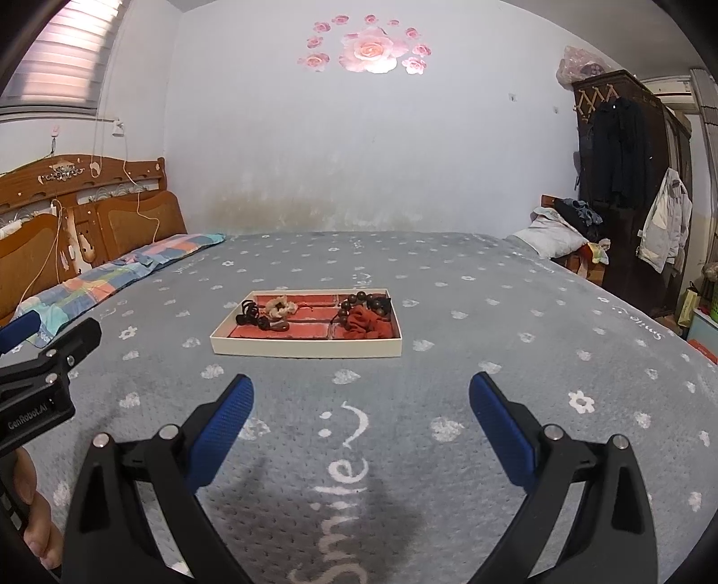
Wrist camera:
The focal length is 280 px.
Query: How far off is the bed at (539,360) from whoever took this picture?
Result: The scene depth at the bed at (539,360) is 15 inches.
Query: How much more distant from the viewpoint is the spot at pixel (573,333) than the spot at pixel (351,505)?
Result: The spot at pixel (573,333) is farther from the camera than the spot at pixel (351,505) by 11 inches.
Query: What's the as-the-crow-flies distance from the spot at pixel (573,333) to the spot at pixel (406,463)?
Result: Going straight from the spot at pixel (573,333) to the spot at pixel (406,463) covers 19 inches.
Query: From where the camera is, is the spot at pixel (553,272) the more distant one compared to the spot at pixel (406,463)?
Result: Yes.
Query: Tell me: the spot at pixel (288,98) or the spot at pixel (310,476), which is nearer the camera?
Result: Comparing the spot at pixel (288,98) with the spot at pixel (310,476), the nearer to the camera is the spot at pixel (310,476).
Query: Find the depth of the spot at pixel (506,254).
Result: Seen from the camera, the spot at pixel (506,254) lies at a depth of 45 inches.
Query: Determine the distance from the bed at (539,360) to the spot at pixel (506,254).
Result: The distance from the bed at (539,360) to the spot at pixel (506,254) is 35 inches.
